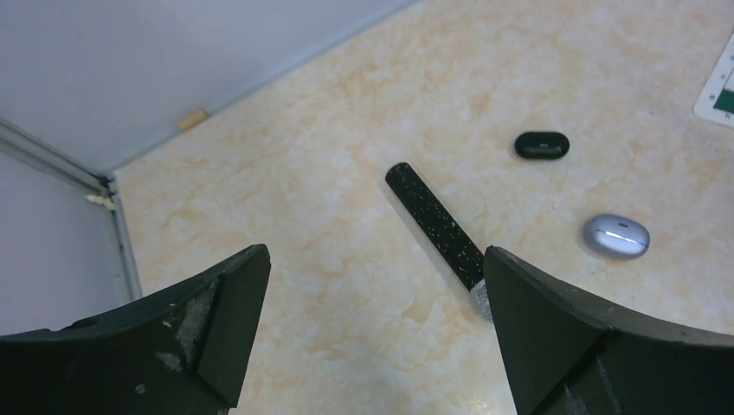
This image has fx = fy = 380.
**what depth is the point at 560,47 at
Give it in inches. Tell me briefly.**
Looks like 22.2 inches.

**How far are the point at 562,343 and the point at 286,377 from each other? Give it in inches. Tell me briefly.**
About 16.7 inches.

**Given the point at 562,229 and the point at 151,150, return the one closer to the camera. Answer in a sentence.**
The point at 562,229 is closer to the camera.

**The point at 58,130 is further than the point at 562,343 by how much? Give it in inches. Tell me briefly.**
Around 19.0 inches, I think.

**How far from the camera would you say the point at 76,119 is? Give it in inches. Tell me briefly.**
Close to 22.5 inches.

**What is the depth value of the point at 286,377? Give it in inches. Tell me briefly.**
Roughly 17.5 inches from the viewpoint.

**Please estimate how far the point at 76,119 lies from the point at 560,47. Give it in inches. Tell me briefly.**
About 29.5 inches, straight-line.

